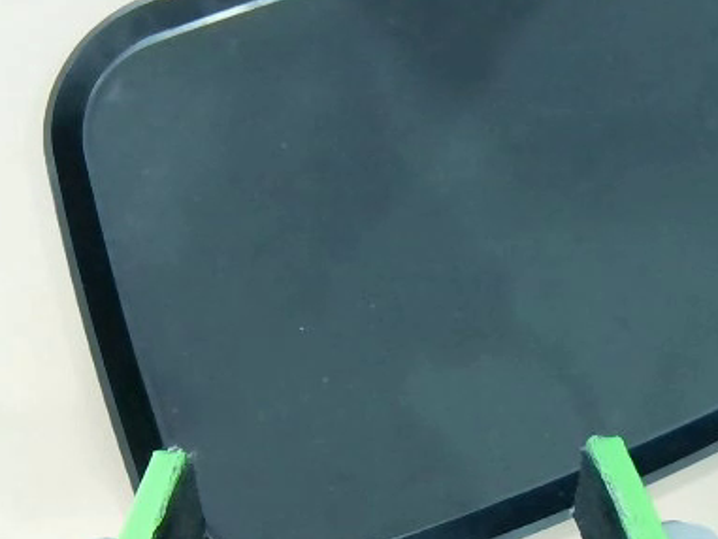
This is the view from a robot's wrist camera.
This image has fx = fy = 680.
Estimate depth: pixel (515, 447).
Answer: Approximately 10 inches.
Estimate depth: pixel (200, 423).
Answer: Approximately 10 inches.
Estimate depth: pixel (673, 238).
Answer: Approximately 11 inches.
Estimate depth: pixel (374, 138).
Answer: Approximately 11 inches.
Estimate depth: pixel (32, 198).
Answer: Approximately 11 inches.
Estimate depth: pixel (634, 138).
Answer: Approximately 11 inches.
